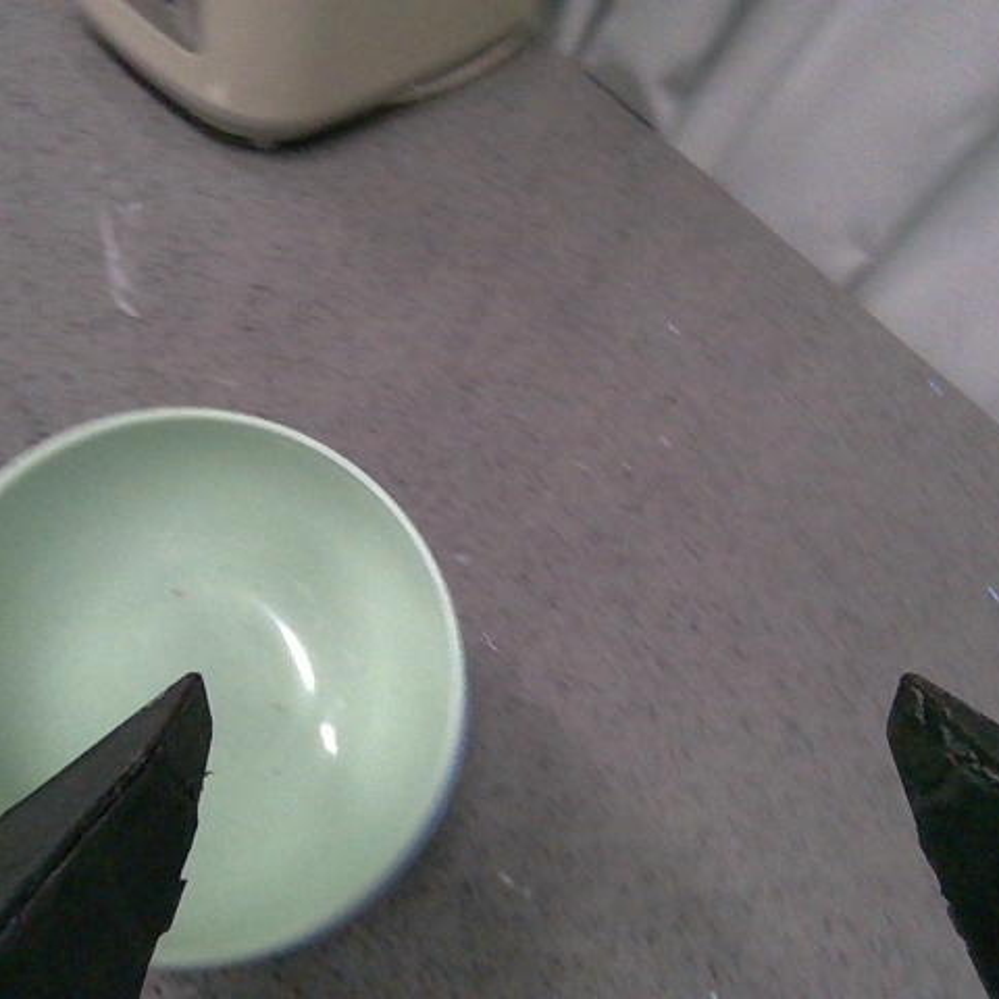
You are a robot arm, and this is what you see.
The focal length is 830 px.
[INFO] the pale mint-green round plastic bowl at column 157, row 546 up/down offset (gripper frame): down 7.2 cm
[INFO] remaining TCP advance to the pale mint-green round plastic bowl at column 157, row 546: 14.5 cm
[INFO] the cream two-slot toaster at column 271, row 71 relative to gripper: left 9.7 cm, up 5.5 cm and forward 34.8 cm
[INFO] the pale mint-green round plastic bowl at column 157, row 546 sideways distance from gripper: left 10.6 cm
